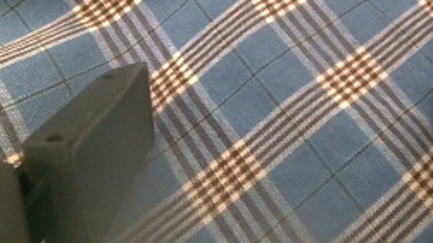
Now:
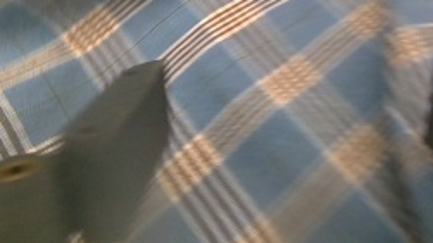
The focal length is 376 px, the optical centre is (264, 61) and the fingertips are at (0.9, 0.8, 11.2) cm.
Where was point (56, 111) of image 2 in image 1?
[63, 98]
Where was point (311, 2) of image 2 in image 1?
out of view
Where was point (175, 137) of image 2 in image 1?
[211, 142]
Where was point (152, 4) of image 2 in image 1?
out of view
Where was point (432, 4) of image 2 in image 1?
out of view
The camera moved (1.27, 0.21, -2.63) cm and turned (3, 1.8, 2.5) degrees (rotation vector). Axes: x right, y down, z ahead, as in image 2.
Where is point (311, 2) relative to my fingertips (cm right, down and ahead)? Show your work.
Match in image 1: out of view, so can't triangulate
Estimated depth ≈ 14.7 cm
Right of the camera = (x - centre x) × depth / focal length = (311 - 264) × 14.7 / 376 = 1.8 cm
Down from the camera = (y - centre y) × depth / focal length = (2 - 61) × 14.7 / 376 = -2.3 cm
Offset = (right, down, depth) - fingertips = (1.8, -2.3, 14.7) - (0.9, 0.8, 11.2) = (0.9, -3.1, 3.5) cm
Is that point where the fingertips would close? no
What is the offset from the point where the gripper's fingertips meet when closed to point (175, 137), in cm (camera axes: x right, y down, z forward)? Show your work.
Match in image 1: (211, 142)
Lens distortion: small
With the camera's turn undone = (211, 142) rotated by (-3, -1.8, -2.5) degrees = (202, 166)
Disparity in y = 166 - 137 = 29 px
Pixels from centre = 166 - 61 = 105 px
Depth = (focal length × move down - pixels from centre × move ahead) / disparity = (376 × 0.21 - 105 × (-2.63)) / 29 = (78.96 - (-276.15)) / 29 = 355.11 / 29 = 12.2 cm
Right of the camera = (x - centre x) × depth / focal length = (175 - 264) × 12.2 / 376 = -2.9 cm
Down from the camera = (y - centre y) × depth / focal length = (137 - 61) × 12.2 / 376 = 2.5 cm
Offset = (right, down, depth) - fingertips = (-2.9, 2.5, 12.2) - (0.9, 0.8, 11.2) = (-3.8, 1.7, 1.0) cm
Is that point where the fingertips would close? no
